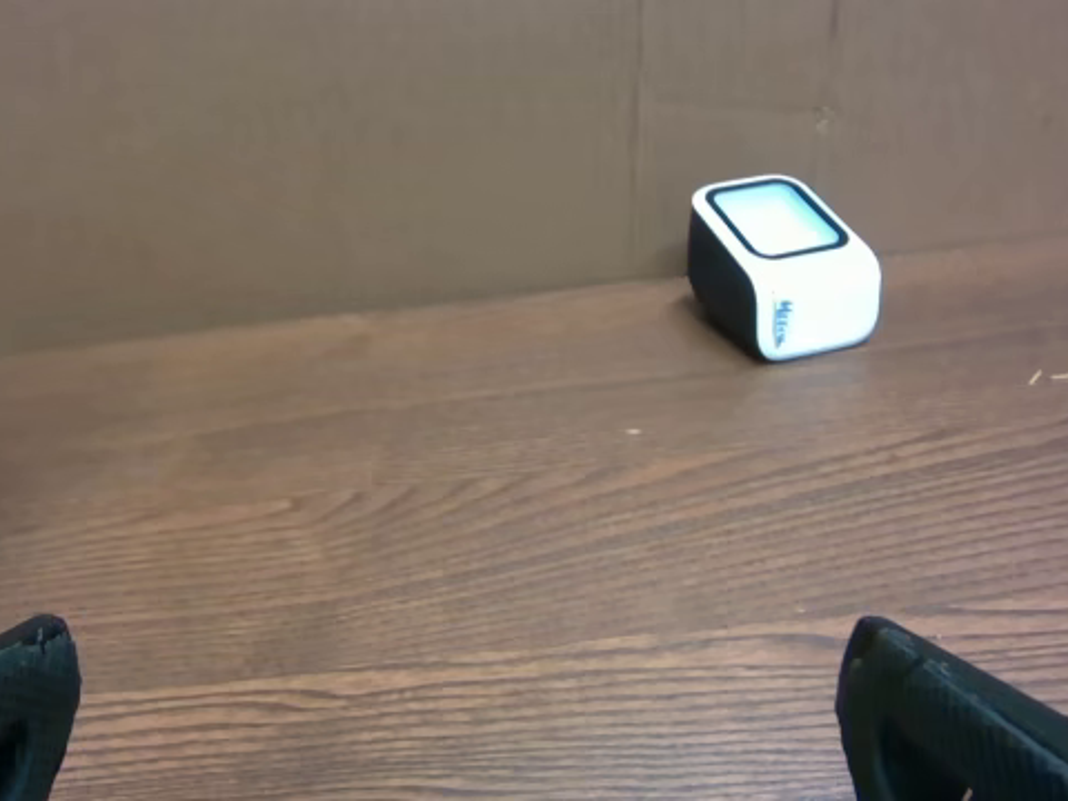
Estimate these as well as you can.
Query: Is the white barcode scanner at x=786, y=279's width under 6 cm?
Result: no
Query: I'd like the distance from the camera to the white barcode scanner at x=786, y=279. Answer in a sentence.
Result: The estimated depth of the white barcode scanner at x=786, y=279 from the camera is 45.5 cm.
